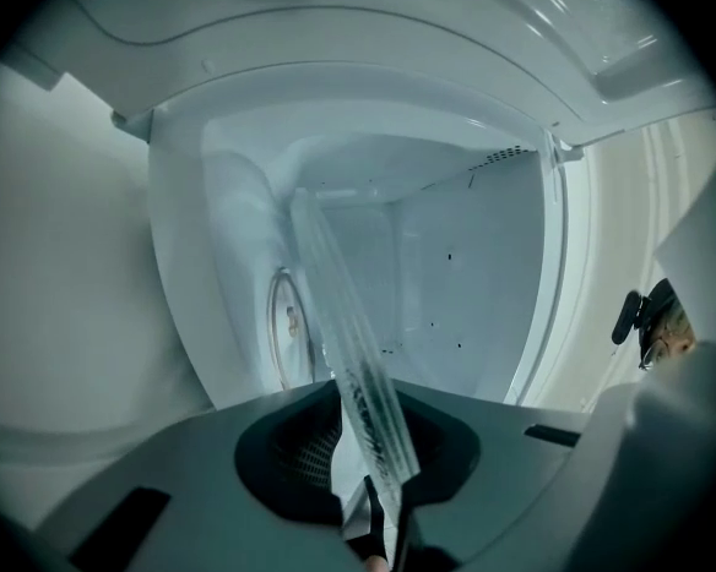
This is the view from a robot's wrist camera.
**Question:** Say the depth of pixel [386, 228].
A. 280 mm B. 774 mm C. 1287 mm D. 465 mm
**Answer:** A. 280 mm

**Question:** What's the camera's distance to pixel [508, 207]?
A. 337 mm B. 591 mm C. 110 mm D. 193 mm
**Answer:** C. 110 mm

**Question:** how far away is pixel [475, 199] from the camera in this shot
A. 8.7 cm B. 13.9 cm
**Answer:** B. 13.9 cm

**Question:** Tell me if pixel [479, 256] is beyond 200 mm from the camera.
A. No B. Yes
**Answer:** A. No

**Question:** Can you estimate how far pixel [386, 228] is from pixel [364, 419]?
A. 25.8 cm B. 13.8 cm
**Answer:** A. 25.8 cm

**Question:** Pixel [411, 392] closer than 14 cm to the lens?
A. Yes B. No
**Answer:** A. Yes

